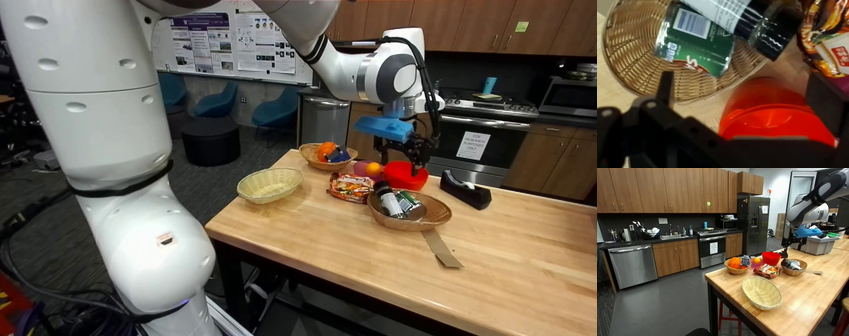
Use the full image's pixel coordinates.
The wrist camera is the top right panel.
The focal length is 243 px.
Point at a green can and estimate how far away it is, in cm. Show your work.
Location: (696, 42)
Edges: (660, 26), (732, 55)
Span in pixels = sqrt((732 - 660)**2 + (55 - 26)**2) = 78 px
Real span ~ 7.5 cm
Distance = focal length * real span / span in pixels = 243 * 7.5 / 78 = 23.4 cm
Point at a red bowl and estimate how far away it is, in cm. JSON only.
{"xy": [772, 119], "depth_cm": 37.3}
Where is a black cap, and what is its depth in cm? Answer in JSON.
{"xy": [777, 30], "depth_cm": 20.0}
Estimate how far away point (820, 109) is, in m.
0.143
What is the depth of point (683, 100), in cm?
29.5
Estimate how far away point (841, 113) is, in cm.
12.5
